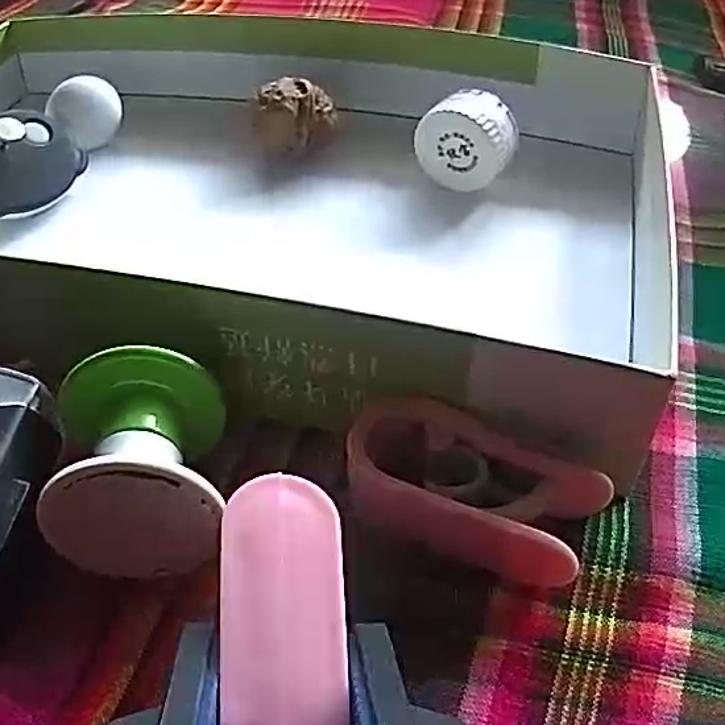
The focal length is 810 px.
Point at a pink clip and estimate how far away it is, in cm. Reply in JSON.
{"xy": [429, 469], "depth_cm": 14.7}
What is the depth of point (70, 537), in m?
0.141
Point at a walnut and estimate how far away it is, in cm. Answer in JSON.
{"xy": [290, 112], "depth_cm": 22.8}
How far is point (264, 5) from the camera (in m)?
0.358
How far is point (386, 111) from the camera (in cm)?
25.9
